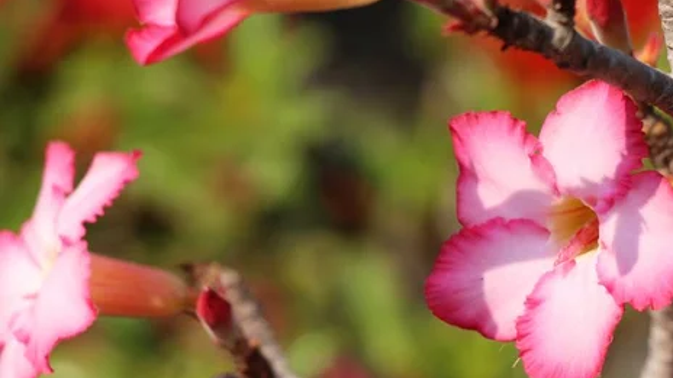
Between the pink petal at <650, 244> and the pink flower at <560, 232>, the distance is 31 mm.
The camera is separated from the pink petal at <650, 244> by 371 mm.
